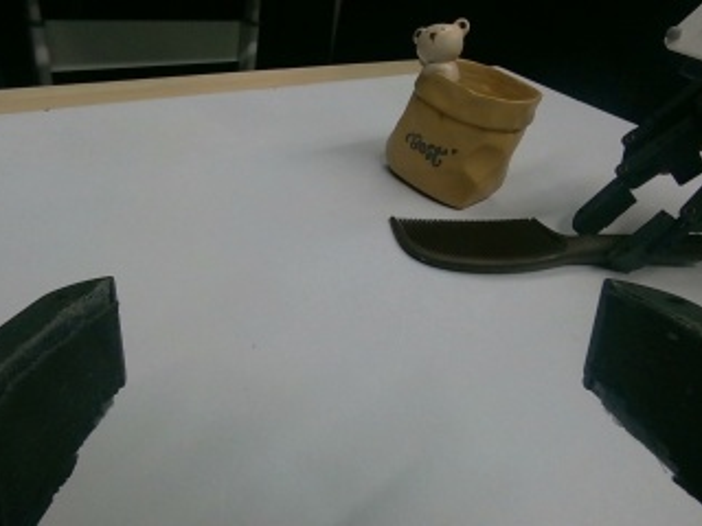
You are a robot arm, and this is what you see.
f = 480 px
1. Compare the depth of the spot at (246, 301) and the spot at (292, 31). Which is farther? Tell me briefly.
The spot at (292, 31) lies farther out.
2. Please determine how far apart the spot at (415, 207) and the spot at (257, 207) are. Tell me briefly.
Close to 10.6 cm.
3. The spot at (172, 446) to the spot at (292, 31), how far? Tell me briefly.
Best guess: 210.6 cm.
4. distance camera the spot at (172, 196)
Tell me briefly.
26.9 cm or so.
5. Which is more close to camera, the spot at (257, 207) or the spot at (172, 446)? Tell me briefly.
Looks like the spot at (172, 446).
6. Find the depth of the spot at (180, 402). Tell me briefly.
Around 17.0 cm.
